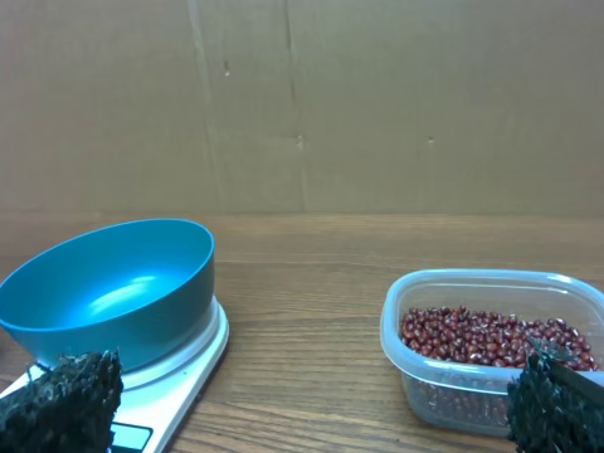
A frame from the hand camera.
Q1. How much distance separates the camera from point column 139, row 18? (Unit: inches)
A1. 24 in

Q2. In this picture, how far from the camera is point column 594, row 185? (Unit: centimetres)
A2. 53 cm

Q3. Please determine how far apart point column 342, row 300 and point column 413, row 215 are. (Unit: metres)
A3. 0.24 m

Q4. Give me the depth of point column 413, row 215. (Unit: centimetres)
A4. 61 cm

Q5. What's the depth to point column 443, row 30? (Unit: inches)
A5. 20 in

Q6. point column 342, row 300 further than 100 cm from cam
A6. no

